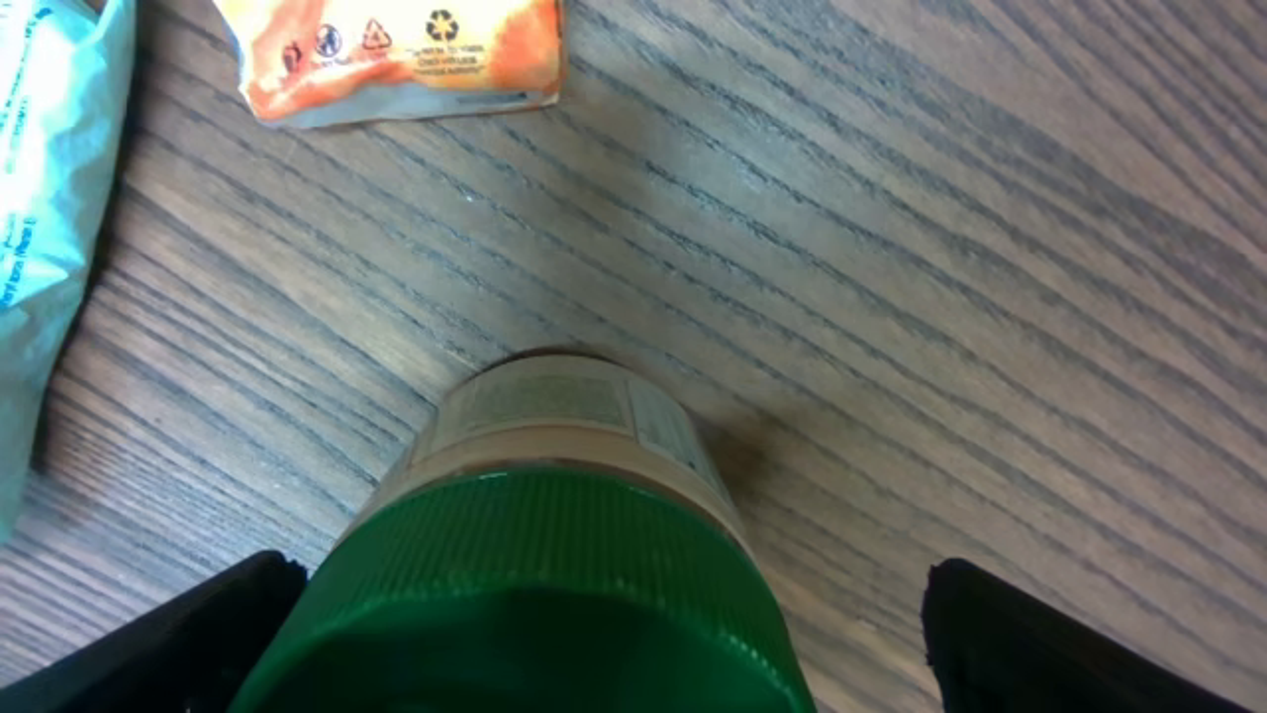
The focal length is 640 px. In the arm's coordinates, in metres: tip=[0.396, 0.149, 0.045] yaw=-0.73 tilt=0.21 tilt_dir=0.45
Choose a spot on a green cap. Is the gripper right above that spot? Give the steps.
Green cap: at (535, 591)
Spot straight below the gripper: (610, 455)
Error right in the picture: about -0.011 m
Error up in the picture: about 0.020 m (measured in the arm's xy plane; from this camera angle, the point appears below the landing spot)
Picture right, in the arm's axes = (cos(yaw), sin(yaw)) = (cos(-0.73), sin(-0.73)) = (0.745, -0.667)
Picture up, in the arm's axes = (-sin(yaw), cos(yaw)) = (0.667, 0.745)
Move = error right * picture right + error up * picture up = -0.011 * (0.745, -0.667) + 0.020 * (0.667, 0.745) = (0.005, 0.022) m
New position = tip + move = (0.396, 0.149) + (0.005, 0.022) = (0.401, 0.171) m
Distance to move = sqrt(0.005^2 + 0.022^2) = 0.023 m
Lined up (within 0.02 m)? 0.023 >= 0.02, so no
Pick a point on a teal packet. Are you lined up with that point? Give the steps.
Teal packet: at (68, 48)
Spot straight below the gripper: (610, 455)
Error right in the picture: about -0.090 m
Error up in the picture: about 0.079 m
Picture right, in the arm's axes = (cos(yaw), sin(yaw)) = (cos(-0.73), sin(-0.73)) = (0.745, -0.667)
Picture up, in the arm's axes = (-sin(yaw), cos(yaw)) = (0.667, 0.745)
Move = error right * picture right + error up * picture up = -0.090 * (0.745, -0.667) + 0.079 * (0.667, 0.745) = (-0.014, 0.119) m
New position = tip + move = (0.396, 0.149) + (-0.014, 0.119) = (0.382, 0.268) m
Distance to move = sqrt((-0.014)^2 + 0.119^2) = 0.120 m
Lined up (within 0.02 m)? 0.120 >= 0.02, so no
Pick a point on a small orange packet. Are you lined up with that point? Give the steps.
Small orange packet: at (349, 60)
Spot straight below the gripper: (610, 455)
Error right in the picture: about -0.041 m
Error up in the picture: about 0.076 m
Picture right, in the arm's axes = (cos(yaw), sin(yaw)) = (cos(-0.73), sin(-0.73)) = (0.745, -0.667)
Picture up, in the arm's axes = (-sin(yaw), cos(yaw)) = (0.667, 0.745)
Move = error right * picture right + error up * picture up = -0.041 * (0.745, -0.667) + 0.076 * (0.667, 0.745) = (0.020, 0.084) m
New position = tip + move = (0.396, 0.149) + (0.020, 0.084) = (0.416, 0.233) m
Distance to move = sqrt(0.020^2 + 0.084^2) = 0.086 m
Lined up (within 0.02 m)? 0.086 >= 0.02, so no
